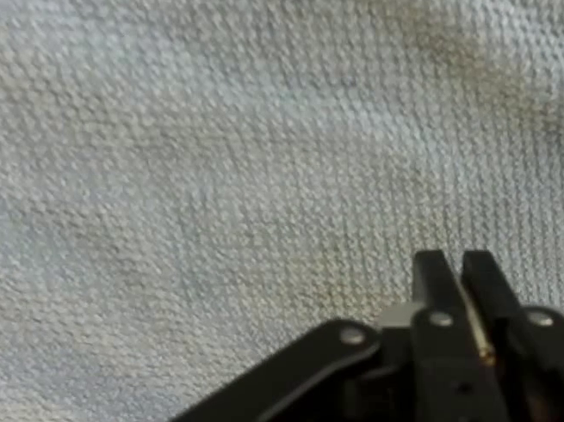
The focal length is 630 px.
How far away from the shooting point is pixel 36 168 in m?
0.205

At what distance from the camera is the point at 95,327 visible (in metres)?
0.220

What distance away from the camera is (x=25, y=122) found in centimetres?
20.0

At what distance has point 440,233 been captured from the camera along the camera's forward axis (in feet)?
0.738

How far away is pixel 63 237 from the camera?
0.693 feet

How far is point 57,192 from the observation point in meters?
0.207

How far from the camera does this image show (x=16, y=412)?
0.226m

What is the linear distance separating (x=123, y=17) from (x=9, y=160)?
0.056m

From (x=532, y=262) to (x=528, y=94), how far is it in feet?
0.211

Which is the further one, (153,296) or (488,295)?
(153,296)

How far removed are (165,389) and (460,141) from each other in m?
0.137

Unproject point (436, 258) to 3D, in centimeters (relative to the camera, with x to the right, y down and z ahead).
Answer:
(4.0, 1.2, 16.1)

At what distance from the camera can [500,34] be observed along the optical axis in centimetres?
20.0

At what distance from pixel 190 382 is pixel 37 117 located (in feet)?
0.341

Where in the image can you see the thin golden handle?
[481, 344]

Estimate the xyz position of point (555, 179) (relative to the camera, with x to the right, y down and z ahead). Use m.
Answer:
(0.100, -0.012, 0.223)

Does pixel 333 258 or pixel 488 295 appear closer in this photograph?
pixel 488 295

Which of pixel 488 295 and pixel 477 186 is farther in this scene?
pixel 477 186
